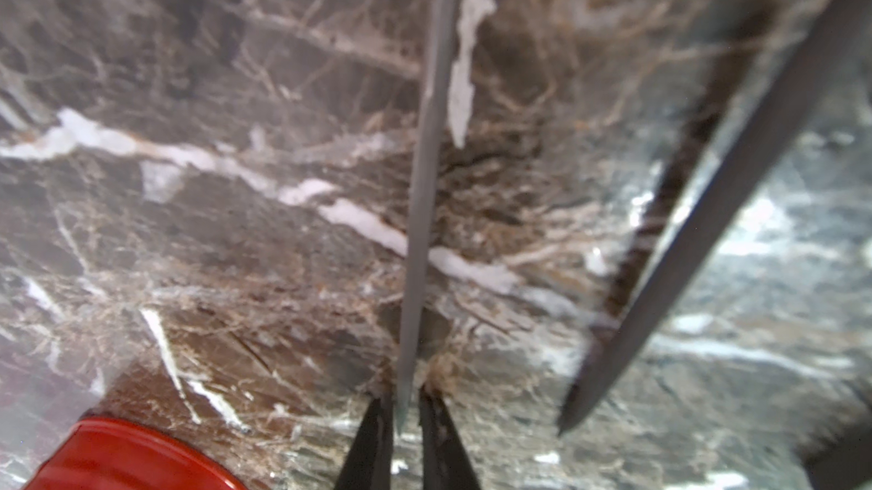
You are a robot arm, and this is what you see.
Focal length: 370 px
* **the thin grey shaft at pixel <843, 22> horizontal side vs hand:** right
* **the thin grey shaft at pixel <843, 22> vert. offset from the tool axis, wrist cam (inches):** up by 3.4
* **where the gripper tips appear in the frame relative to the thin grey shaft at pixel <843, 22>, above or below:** below
